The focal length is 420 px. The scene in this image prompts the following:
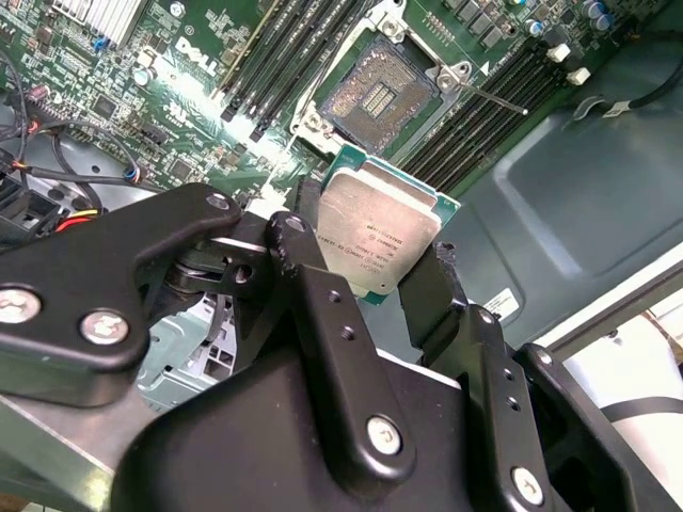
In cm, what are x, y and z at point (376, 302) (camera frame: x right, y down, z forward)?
(1.4, 1.9, 16.5)

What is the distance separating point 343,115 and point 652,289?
18.9cm

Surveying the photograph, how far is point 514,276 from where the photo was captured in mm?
221

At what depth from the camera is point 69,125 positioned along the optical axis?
0.270m

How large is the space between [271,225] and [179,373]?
219 millimetres

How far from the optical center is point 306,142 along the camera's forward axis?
0.279m

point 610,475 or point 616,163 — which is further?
point 616,163

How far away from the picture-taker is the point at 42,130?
10.55 inches

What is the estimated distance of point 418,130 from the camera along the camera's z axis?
0.274 metres

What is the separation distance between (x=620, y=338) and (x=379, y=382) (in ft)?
1.244

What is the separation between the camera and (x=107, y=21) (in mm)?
232

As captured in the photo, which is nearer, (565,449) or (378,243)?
(565,449)

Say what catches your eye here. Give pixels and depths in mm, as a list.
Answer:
- cpu [379, 236]: 147 mm
- thin locking lever [492, 98]: 263 mm

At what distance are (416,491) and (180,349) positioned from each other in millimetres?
237

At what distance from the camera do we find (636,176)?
198 millimetres

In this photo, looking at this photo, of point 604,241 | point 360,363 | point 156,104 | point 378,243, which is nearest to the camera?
point 360,363

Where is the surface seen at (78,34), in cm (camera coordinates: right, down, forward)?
(-15.1, -12.7, 24.1)

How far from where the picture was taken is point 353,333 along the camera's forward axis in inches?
3.16
